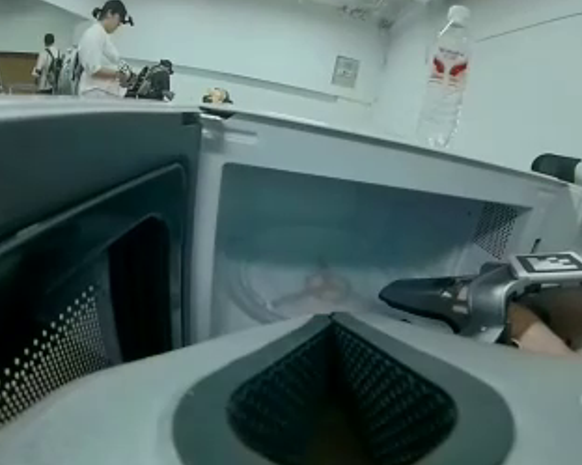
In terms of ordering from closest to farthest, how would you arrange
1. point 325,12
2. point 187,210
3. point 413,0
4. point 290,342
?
point 290,342 → point 187,210 → point 413,0 → point 325,12

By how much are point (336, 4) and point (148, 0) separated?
3.422 meters

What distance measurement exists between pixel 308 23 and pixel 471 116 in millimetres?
3561

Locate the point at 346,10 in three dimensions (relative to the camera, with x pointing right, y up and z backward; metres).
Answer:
(0.931, 3.946, -4.015)

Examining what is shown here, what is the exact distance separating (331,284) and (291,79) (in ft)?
16.399

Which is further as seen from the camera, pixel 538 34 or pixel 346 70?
pixel 346 70

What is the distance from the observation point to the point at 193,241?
18.1cm

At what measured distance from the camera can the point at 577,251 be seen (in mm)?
216

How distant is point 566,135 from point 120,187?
7.233 feet

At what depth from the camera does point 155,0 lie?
3762 mm

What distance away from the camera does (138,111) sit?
77mm

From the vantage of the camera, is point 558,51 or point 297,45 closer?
point 558,51

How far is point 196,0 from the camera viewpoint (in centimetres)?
383.0

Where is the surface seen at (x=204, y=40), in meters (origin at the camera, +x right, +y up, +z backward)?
(-1.601, 3.289, -4.156)

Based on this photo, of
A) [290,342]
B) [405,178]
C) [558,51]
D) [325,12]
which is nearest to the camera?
[290,342]

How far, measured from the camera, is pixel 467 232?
30.4 centimetres

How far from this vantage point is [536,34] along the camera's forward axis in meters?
1.351

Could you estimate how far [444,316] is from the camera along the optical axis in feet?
0.705

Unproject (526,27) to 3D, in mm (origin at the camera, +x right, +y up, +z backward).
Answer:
(1883, 1576, -1421)

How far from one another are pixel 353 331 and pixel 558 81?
7.695 ft

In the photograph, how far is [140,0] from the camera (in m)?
3.733

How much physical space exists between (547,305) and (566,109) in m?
2.064

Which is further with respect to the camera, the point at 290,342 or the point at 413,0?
the point at 413,0
